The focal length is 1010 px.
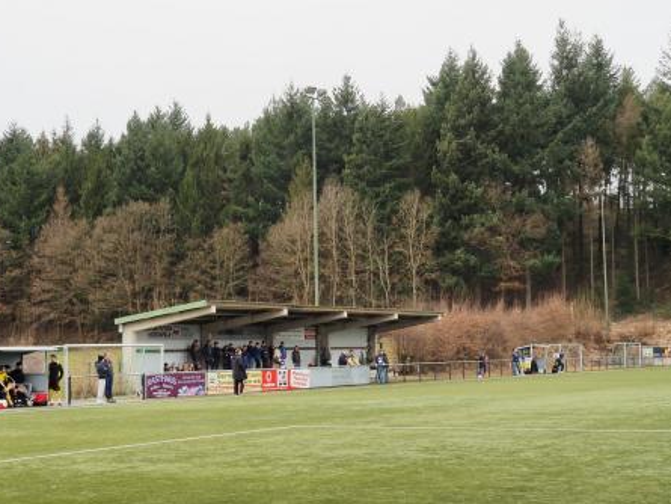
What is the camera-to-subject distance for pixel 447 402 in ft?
86.8

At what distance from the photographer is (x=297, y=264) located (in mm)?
74751

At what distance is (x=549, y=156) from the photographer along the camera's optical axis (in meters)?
79.2

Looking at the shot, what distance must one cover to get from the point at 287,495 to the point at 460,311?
50935 mm

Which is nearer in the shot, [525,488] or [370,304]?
[525,488]

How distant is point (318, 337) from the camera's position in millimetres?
45975

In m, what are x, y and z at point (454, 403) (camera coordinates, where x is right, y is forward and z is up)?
(2.99, 25.58, -3.81)

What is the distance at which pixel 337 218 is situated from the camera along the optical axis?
76.4 metres

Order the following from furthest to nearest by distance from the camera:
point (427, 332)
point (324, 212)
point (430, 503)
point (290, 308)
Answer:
point (324, 212) > point (427, 332) > point (290, 308) > point (430, 503)

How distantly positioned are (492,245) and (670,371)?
88.0 ft

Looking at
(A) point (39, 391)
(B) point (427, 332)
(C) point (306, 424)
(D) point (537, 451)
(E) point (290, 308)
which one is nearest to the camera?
(D) point (537, 451)

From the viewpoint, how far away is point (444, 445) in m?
14.6

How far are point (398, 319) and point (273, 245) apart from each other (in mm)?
30320

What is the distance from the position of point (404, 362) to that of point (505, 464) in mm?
41195

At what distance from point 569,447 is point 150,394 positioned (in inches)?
946

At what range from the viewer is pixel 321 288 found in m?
78.8

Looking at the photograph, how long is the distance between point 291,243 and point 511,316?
1954cm

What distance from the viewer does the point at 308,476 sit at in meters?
11.6

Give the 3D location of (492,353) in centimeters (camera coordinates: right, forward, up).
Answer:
(913, 5921, -592)

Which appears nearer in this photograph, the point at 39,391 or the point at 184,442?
the point at 184,442

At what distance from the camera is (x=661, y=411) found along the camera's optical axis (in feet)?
66.6

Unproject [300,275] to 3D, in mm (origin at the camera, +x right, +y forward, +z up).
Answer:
(-2610, 75962, -1755)
